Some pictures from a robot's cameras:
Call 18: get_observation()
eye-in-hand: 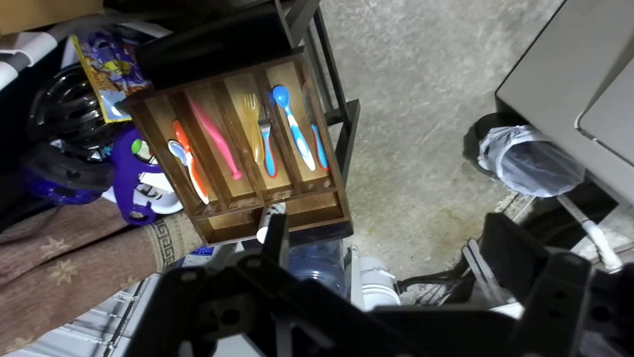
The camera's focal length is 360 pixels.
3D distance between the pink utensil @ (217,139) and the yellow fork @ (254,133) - 6 centimetres.
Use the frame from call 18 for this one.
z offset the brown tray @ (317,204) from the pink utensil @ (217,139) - 9 centimetres.
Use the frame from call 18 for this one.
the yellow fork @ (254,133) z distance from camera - 60 centimetres.
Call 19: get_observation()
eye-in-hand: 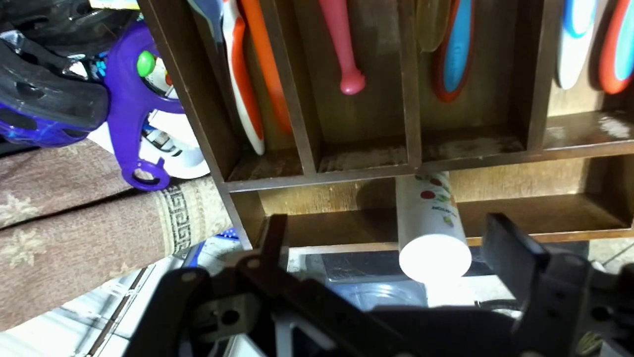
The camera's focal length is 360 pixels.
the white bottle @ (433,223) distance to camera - 21 centimetres.
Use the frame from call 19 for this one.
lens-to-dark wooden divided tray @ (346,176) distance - 25 centimetres.
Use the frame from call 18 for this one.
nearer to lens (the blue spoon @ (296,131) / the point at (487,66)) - The blue spoon @ (296,131).
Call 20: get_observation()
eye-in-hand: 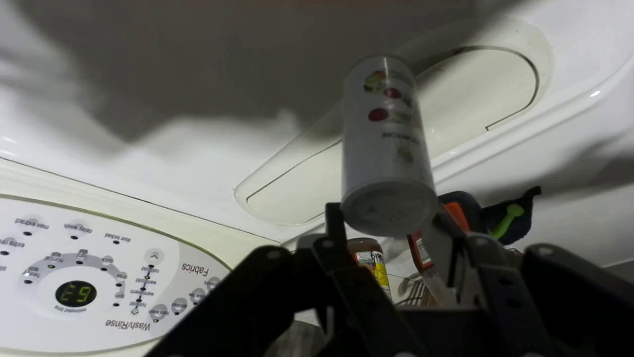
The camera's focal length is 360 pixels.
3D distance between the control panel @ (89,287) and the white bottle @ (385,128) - 34 centimetres.
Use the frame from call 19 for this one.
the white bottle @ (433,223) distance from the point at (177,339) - 16 centimetres.
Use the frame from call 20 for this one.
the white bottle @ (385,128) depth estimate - 16 centimetres.
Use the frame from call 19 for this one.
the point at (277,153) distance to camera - 28 centimetres.
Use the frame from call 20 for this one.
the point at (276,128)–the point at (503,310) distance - 25 centimetres.
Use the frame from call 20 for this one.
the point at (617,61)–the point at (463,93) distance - 12 centimetres.
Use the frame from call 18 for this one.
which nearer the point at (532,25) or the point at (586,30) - The point at (586,30).
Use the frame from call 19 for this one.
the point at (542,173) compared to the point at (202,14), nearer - The point at (202,14).
